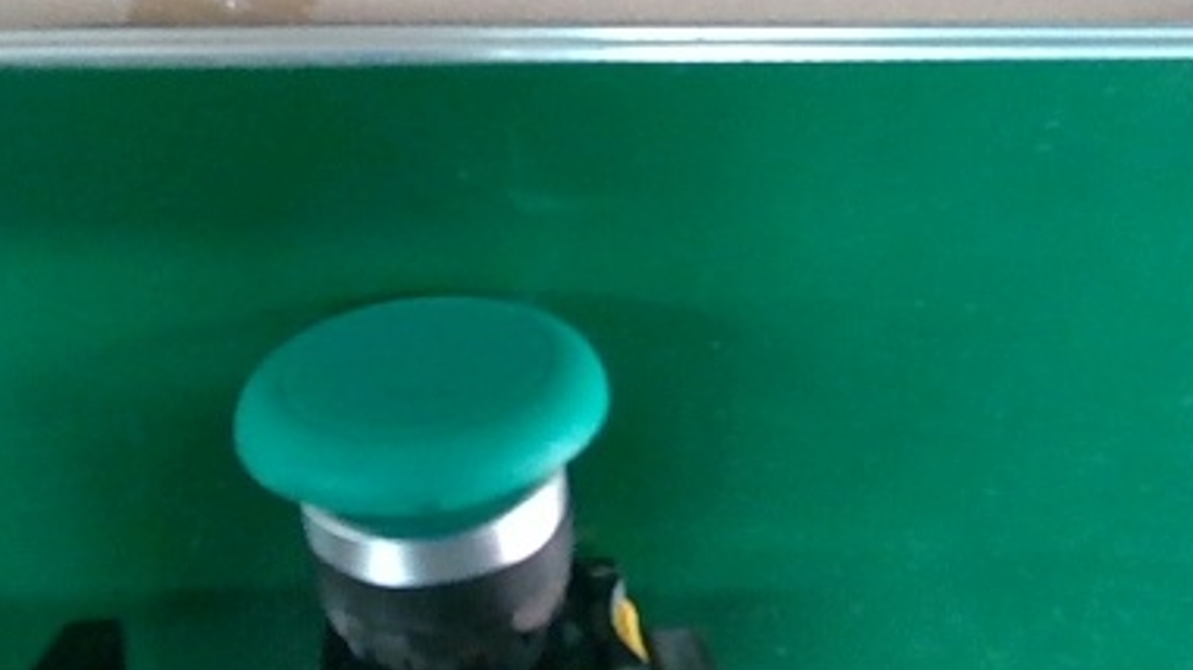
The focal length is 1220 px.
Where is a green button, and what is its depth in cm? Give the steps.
Position in the image: (405, 417)
Edge pixels: (236, 416), (602, 416)
Size in pixels = 602 - 236 = 366 px
Actual size: about 3.8 cm
Depth = focal length * actual size / size in pixels = 1220 * 3.8 / 366 = 12.7 cm
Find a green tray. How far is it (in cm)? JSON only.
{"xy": [1031, 443], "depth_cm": 15.1}
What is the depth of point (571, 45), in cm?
13.8
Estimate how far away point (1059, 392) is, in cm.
15.0
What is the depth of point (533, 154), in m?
0.138
